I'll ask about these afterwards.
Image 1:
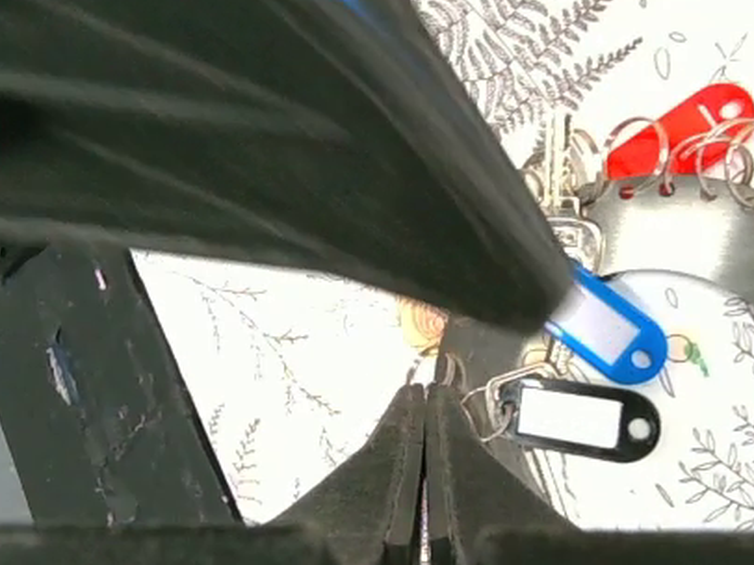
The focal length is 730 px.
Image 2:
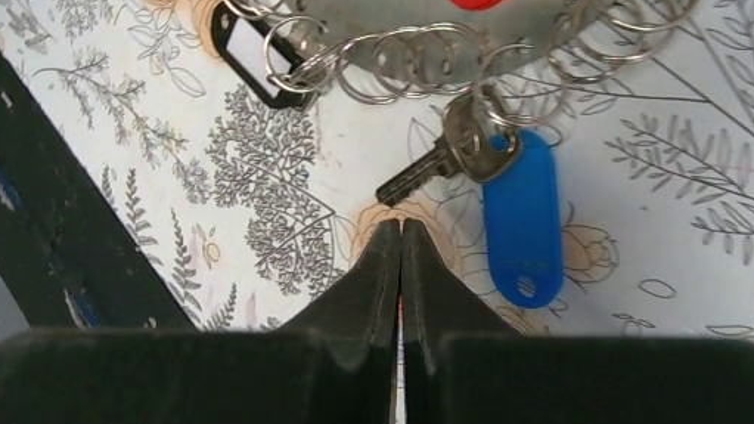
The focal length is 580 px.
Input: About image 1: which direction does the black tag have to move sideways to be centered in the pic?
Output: Left.
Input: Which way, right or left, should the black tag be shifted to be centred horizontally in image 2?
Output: Right.
